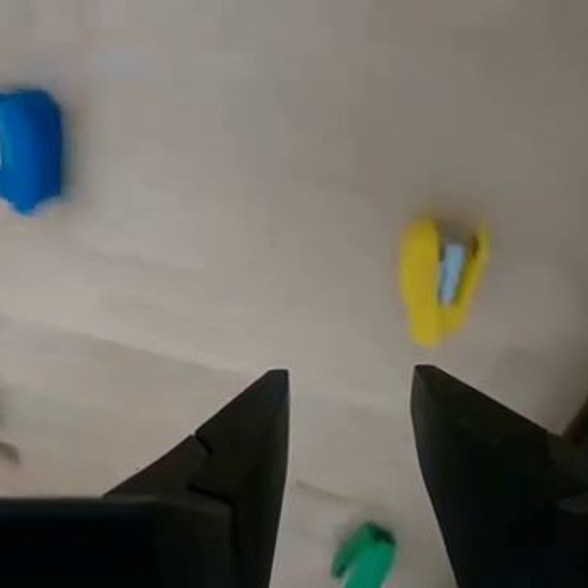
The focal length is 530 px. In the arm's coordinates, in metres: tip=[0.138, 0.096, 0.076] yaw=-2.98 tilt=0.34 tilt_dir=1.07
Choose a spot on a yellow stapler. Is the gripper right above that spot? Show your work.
Yellow stapler: pixel (441, 278)
Going straight down, the gripper lands at: (382, 214)
Error right in the picture ≈ 0.021 m
Error up in the picture ≈ -0.015 m
Picture right, in the arm's axes = (cos(yaw), sin(yaw)) = (cos(-2.98), sin(-2.98)) = (-0.987, -0.161)
Picture up, in the arm's axes = (-sin(yaw), cos(yaw)) = (0.161, -0.987)
Move = error right × picture right + error up × picture up = 0.021 × (-0.987, -0.161) + (-0.015) × (0.161, -0.987) = (-0.023, 0.011) m
Target = tip + move = (0.138, 0.096) + (-0.023, 0.011) = (0.115, 0.107) m
Length of the move = √((-0.023)² + 0.011²) = 0.025 m
Lined up (within 0.02 m)? 0.025 ≥ 0.02, so no
